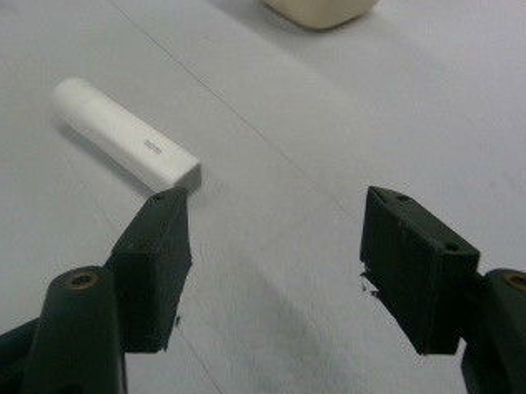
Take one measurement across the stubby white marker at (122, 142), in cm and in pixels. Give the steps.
True span ≈ 2.2 cm
Opposite edges: (112, 157), (139, 119)
Span in pixels = √((139 − 112)² + (157 − 119)²) = 47 px
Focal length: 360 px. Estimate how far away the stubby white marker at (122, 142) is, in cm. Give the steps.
Distance from the camera = focal length × true span ÷ span in pixels = 360 × 2.2 ÷ 47 = 16.9 cm
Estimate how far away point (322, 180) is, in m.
0.184
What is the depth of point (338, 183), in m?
0.184
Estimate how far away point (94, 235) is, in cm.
16.0
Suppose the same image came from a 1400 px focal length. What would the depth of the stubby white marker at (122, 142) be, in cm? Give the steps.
Distance from the camera = focal length × true span ÷ span in pixels = 1400 × 2.2 ÷ 47 = 65.5 cm
